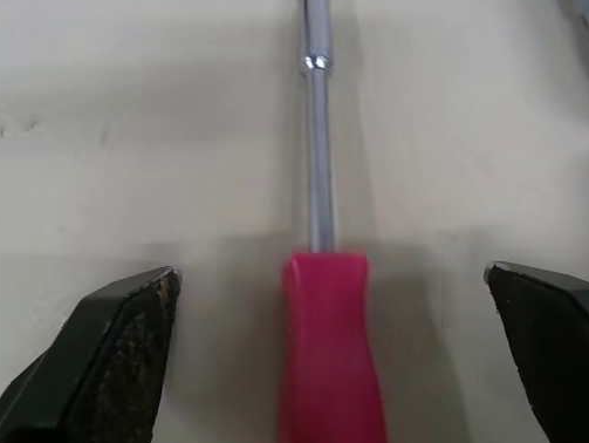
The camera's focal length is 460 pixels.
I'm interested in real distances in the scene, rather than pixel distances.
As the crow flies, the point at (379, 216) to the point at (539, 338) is forty-six millimetres.
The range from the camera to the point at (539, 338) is seventy-nine millimetres.
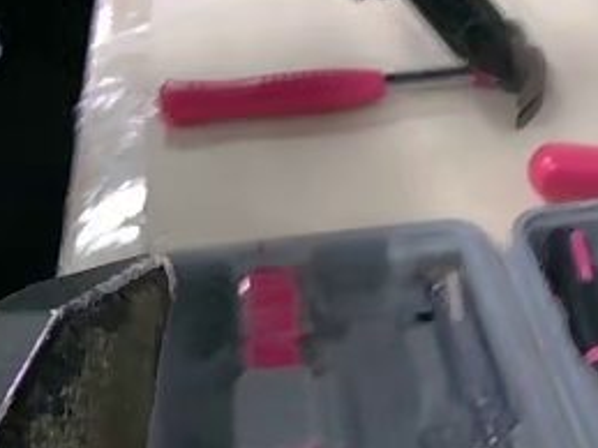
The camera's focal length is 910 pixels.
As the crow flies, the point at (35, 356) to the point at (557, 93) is three hundred sixty-five millimetres.
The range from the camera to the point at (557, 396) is two hundred fifty millimetres.
